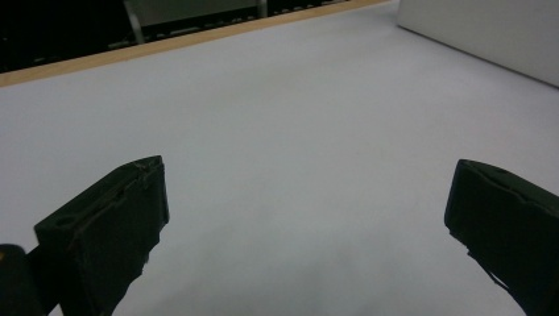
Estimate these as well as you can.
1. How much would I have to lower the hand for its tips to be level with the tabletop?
3.0 in
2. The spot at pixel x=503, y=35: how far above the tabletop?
1.4 in
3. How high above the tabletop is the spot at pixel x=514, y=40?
1.4 in
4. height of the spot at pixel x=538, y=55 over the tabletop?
1.1 in
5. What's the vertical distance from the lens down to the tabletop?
6.2 in
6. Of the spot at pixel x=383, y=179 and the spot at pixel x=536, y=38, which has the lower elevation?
The spot at pixel x=383, y=179
